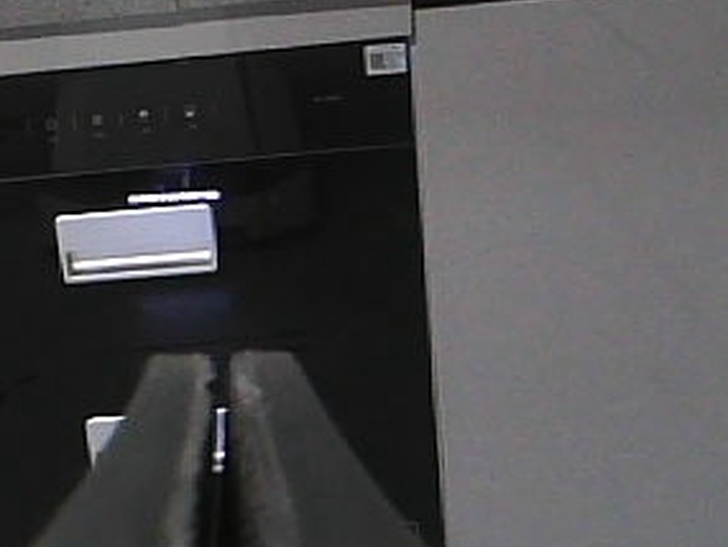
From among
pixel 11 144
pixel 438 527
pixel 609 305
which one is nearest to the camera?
pixel 11 144

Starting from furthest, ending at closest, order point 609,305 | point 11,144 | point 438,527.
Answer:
point 438,527 → point 609,305 → point 11,144

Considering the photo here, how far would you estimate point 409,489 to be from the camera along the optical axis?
4.750ft

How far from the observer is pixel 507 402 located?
1.405 m

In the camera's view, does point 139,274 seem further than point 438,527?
No

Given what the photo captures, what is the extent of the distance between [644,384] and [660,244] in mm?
162

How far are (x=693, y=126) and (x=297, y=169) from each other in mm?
391

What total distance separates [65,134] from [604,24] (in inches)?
21.35

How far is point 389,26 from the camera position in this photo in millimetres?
1228

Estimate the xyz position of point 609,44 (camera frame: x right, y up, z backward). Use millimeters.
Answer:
(236, 222, -1242)

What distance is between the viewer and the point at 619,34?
4.059 ft

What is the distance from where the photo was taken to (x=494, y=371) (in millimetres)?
1389

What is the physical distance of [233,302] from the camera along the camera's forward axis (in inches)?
52.92

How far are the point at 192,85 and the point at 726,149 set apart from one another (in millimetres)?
531

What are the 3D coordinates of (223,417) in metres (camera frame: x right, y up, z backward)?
(-0.011, -0.012, -0.104)

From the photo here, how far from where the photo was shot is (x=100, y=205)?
129.0cm

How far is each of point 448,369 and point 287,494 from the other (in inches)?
51.20

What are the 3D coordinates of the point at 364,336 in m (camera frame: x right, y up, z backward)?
(-0.001, -0.066, -1.367)

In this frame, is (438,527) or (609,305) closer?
(609,305)

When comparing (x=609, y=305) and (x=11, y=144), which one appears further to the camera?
(x=609, y=305)

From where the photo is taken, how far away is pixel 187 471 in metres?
0.094

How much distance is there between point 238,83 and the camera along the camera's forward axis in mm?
1244

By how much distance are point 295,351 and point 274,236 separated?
0.134 metres
